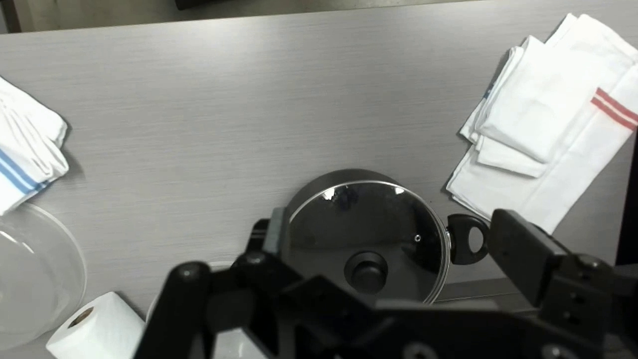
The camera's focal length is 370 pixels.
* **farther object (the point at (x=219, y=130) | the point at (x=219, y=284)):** point at (x=219, y=130)
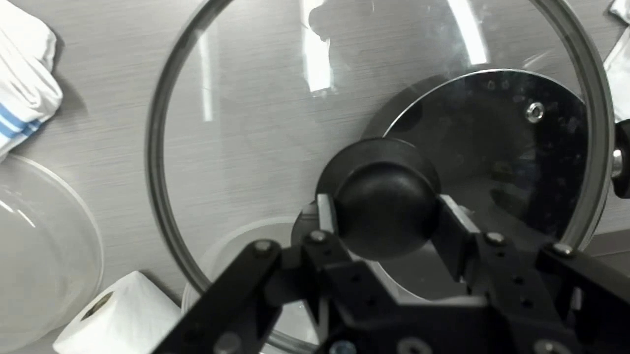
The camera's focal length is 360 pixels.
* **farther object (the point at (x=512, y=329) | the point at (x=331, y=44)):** point at (x=331, y=44)
